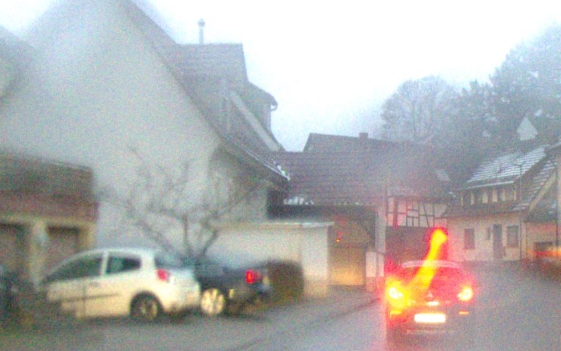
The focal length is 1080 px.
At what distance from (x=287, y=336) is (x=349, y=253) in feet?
97.6

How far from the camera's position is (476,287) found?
18.3 metres

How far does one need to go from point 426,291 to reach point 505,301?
1.37m

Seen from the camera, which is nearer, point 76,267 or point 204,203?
point 76,267

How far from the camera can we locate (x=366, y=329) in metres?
18.5

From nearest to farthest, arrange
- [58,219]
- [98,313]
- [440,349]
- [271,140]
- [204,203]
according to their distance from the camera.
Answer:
1. [440,349]
2. [98,313]
3. [58,219]
4. [204,203]
5. [271,140]

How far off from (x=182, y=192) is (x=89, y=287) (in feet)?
43.0

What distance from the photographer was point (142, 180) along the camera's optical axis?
34.5 metres

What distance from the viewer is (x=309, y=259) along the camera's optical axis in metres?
33.8

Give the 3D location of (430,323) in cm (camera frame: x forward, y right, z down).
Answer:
(1837, 257, 242)

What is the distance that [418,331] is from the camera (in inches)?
722

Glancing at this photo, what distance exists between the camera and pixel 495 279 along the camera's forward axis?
59.9 ft

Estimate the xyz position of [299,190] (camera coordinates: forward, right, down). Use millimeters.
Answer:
(46831, 821, 601)

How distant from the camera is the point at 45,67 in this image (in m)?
35.3

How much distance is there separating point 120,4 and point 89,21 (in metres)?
1.08

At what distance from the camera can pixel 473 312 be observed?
18.3 m

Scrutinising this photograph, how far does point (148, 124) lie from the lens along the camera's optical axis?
34695 mm

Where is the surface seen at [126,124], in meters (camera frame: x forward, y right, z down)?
(34.75, -4.76, -1.52)

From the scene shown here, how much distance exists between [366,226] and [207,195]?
13245mm

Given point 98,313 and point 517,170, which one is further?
point 517,170

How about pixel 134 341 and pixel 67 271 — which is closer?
pixel 134 341

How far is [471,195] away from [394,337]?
2317 inches

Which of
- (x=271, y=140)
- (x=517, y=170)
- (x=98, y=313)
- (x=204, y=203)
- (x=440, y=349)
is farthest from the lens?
(x=517, y=170)
